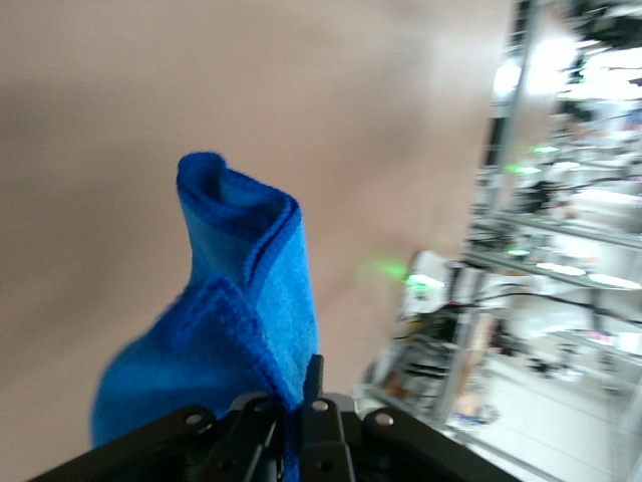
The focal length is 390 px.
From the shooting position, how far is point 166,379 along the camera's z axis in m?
0.169

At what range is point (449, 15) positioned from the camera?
37.20 inches

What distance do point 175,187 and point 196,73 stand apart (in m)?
0.120

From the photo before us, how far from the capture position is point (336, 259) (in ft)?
2.548

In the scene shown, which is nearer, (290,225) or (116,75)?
(290,225)

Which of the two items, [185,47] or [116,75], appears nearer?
[116,75]

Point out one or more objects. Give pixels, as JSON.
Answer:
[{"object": "towel", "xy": [232, 340]}]

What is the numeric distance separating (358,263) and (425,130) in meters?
0.412

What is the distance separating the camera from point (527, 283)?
3.579 feet

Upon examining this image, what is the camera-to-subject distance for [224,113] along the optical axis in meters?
0.449

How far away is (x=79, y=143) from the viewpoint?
32.8 centimetres

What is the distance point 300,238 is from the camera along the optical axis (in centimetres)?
18.6

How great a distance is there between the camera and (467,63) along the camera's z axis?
116.7 centimetres

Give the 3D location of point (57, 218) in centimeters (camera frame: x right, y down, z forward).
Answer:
(-22.7, -2.3, 32.8)

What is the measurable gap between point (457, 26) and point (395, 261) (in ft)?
2.098

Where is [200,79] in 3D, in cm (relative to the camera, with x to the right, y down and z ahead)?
(-13.2, -17.5, 41.0)

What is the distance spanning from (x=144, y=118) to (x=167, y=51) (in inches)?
2.69
